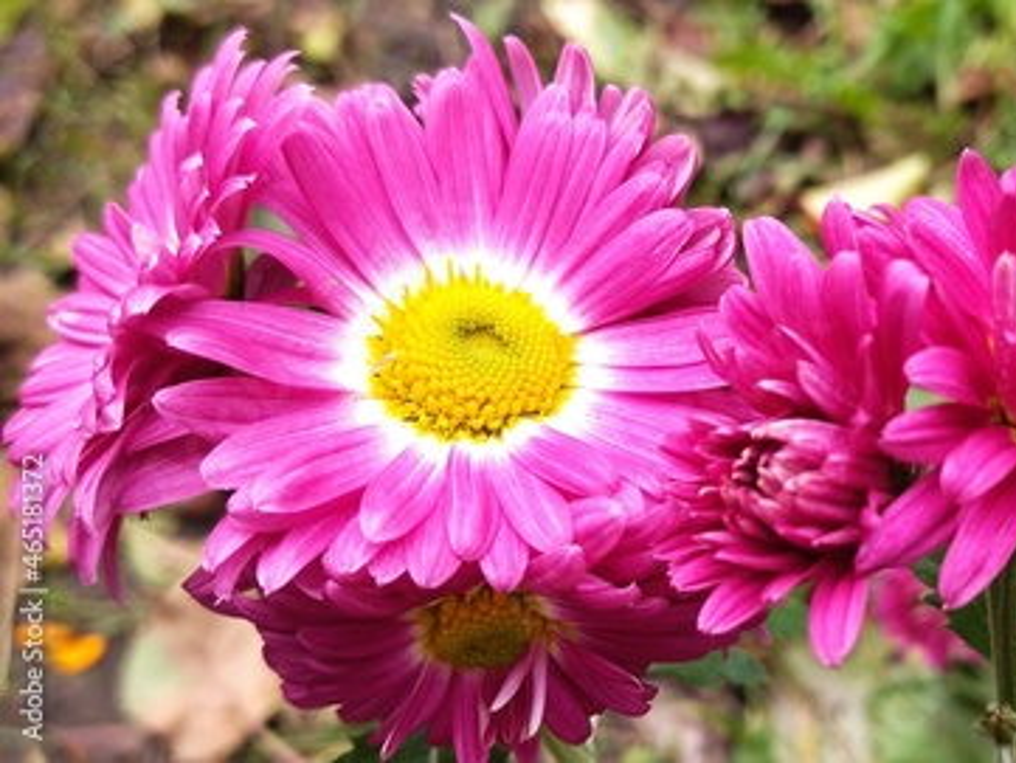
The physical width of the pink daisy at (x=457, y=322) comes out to 6.3cm.
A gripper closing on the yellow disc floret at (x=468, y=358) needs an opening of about 2.1cm.
